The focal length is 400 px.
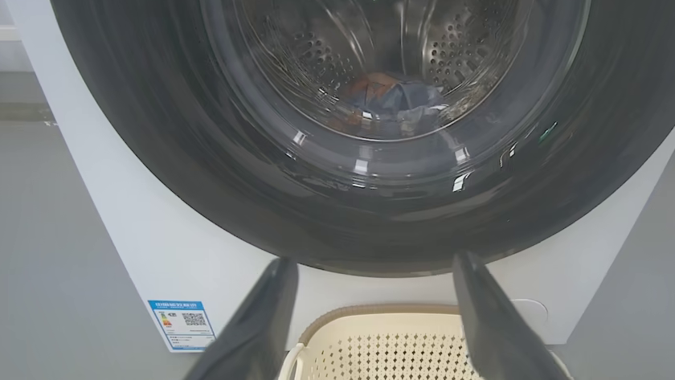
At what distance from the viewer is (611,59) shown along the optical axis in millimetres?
273

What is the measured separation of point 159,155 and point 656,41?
1.304 ft

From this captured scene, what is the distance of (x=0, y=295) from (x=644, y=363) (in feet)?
3.296

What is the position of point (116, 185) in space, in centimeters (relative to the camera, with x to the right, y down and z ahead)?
(-21.0, -0.3, 40.1)

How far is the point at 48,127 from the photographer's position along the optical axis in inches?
39.83

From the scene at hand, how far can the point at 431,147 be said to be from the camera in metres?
0.371

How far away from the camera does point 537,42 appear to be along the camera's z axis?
0.305m

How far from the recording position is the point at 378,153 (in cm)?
38.0

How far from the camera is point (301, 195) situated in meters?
0.366

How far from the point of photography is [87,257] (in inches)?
28.44

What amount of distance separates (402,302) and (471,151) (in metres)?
0.221

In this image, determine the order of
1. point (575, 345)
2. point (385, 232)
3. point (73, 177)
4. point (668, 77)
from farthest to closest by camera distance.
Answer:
point (73, 177), point (575, 345), point (385, 232), point (668, 77)

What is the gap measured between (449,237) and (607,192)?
0.148 meters

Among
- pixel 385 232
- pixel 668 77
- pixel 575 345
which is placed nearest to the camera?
pixel 668 77

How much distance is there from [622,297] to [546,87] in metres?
0.521

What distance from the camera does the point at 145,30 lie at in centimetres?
30.6

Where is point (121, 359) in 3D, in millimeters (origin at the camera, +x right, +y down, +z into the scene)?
(-303, 240, 580)

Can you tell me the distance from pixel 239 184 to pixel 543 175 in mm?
270

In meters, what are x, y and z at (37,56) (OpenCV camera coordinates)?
(-0.237, -0.106, 0.331)

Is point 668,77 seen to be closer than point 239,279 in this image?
Yes

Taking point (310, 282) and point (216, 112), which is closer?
point (216, 112)

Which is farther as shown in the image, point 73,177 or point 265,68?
point 73,177

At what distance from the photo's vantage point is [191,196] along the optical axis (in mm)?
365
